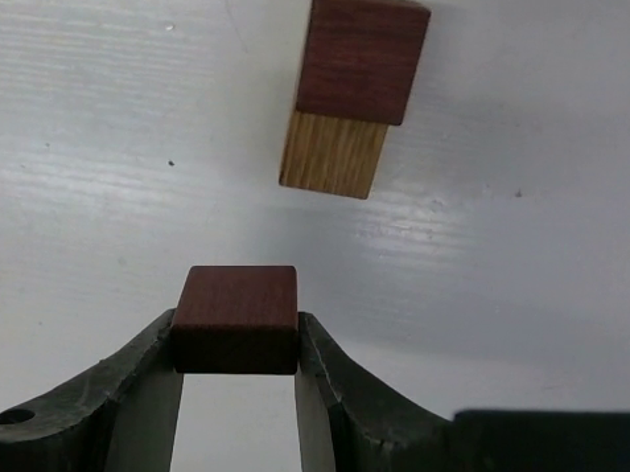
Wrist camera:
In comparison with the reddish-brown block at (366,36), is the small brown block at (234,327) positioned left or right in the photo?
left
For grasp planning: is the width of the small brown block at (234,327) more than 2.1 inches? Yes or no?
No.
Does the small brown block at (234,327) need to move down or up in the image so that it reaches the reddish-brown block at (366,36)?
up
